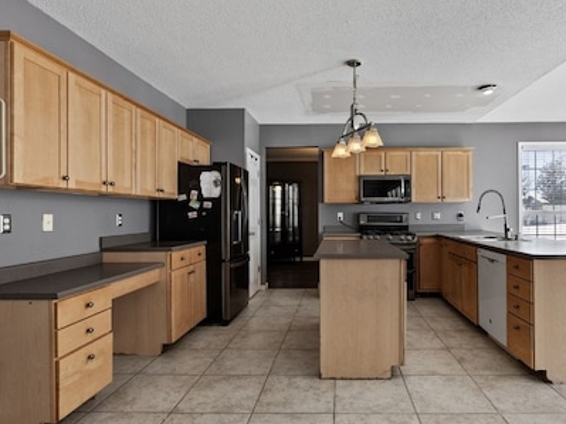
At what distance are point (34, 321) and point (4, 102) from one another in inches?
45.0

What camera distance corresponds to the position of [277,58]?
10.9 feet

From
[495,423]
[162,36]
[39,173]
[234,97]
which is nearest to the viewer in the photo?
[495,423]

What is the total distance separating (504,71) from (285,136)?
3321 mm

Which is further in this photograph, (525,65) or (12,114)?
(525,65)

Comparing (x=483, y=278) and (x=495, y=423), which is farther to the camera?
(x=483, y=278)

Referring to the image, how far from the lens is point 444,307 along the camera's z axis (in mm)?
4396

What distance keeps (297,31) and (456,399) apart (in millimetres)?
2823

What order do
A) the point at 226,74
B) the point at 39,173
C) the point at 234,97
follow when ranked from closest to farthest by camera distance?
the point at 39,173 → the point at 226,74 → the point at 234,97

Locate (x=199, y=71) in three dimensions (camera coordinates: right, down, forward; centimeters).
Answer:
(-78, -138, 374)

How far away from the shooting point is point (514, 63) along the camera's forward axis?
3151 mm

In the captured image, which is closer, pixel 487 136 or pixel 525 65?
pixel 525 65

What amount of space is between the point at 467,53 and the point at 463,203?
3025mm

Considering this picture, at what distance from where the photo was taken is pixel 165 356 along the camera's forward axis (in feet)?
10.8

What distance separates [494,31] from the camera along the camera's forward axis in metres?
2.61

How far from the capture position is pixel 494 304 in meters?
2.99

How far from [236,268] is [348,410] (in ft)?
7.66

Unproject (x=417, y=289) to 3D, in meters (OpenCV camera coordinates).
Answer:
(1.90, 1.08, 4.84)

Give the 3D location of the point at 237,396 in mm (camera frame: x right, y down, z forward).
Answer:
(-276, 1217, 2473)

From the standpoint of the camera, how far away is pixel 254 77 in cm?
382

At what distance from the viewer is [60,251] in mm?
2913

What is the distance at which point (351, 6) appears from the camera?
2.38 meters

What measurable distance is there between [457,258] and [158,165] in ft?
11.1
